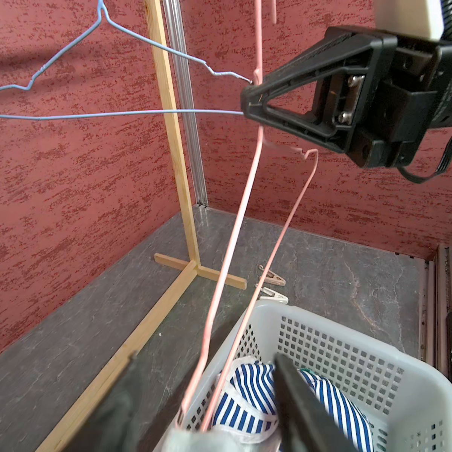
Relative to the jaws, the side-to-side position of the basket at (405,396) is twenty-five centimetres right.
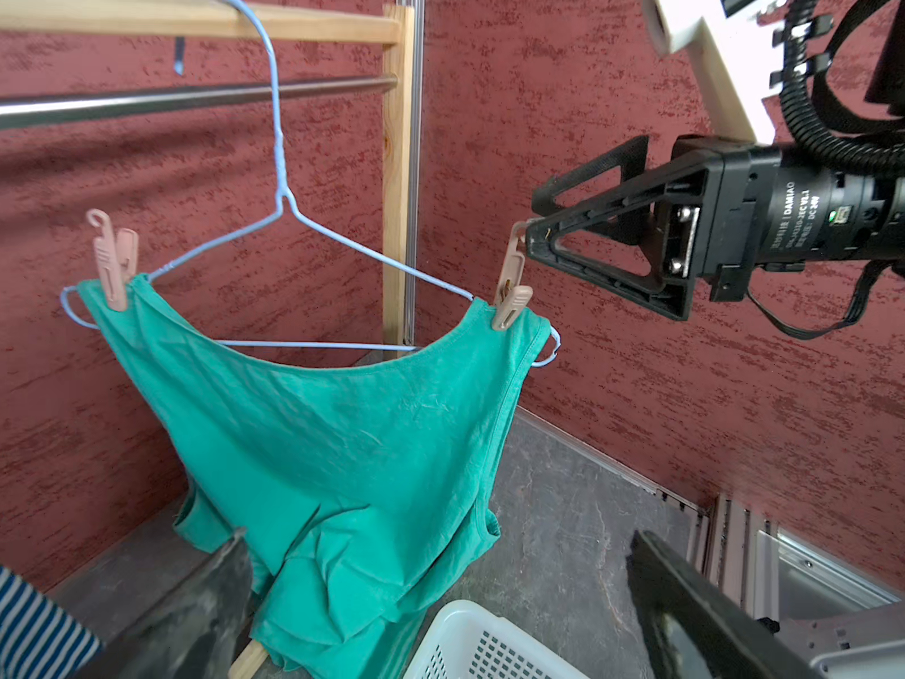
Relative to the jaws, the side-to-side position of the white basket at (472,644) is four centimetres right.
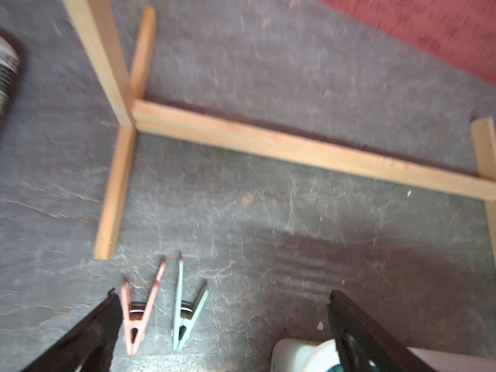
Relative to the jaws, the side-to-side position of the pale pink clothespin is nine centimetres left.
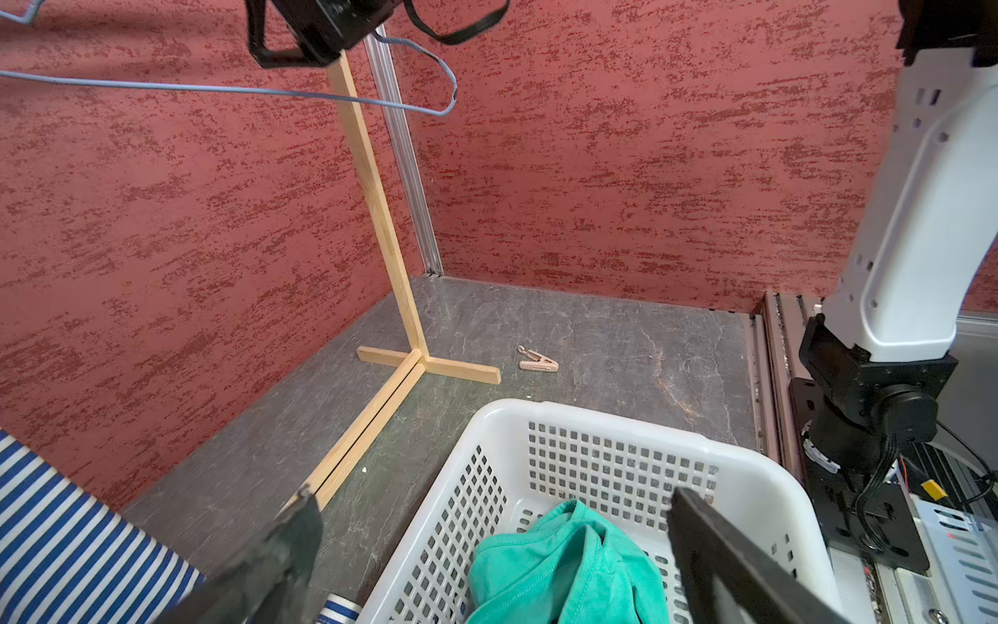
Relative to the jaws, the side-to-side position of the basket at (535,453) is four centimetres right.
